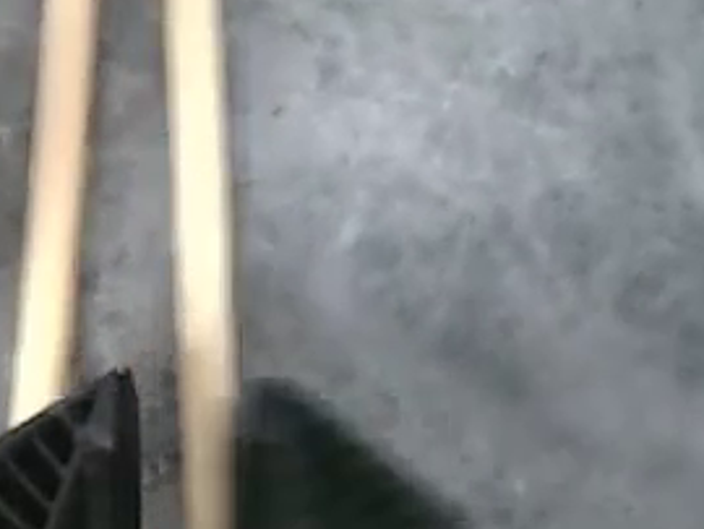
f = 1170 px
1. How far from the camera would you say the spot at (533, 168) is? (Unit: cm) Number only.
13.6
2. How far into the scene is the spot at (277, 373), counting from the camera? (Unit: cm) Number only.
13.1
3. Distance of the spot at (366, 58) from camera < 8 cm?
no
4. What's the as-the-crow-flies distance from the spot at (366, 58) to the spot at (528, 201)? (Unit: cm) Number only.
2.5
